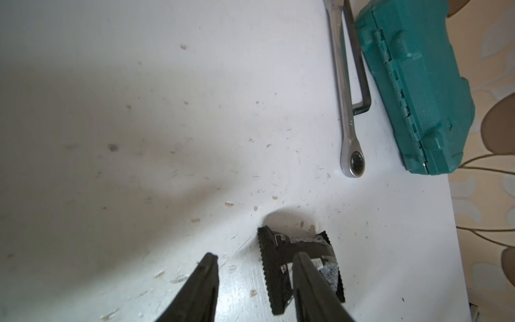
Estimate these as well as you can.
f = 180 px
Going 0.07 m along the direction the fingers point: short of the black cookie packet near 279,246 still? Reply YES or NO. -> NO
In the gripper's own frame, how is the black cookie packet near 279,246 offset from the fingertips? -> right: 0.017 m, down: 0.027 m, forward: 0.031 m
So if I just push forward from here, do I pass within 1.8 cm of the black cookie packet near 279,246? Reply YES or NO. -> NO
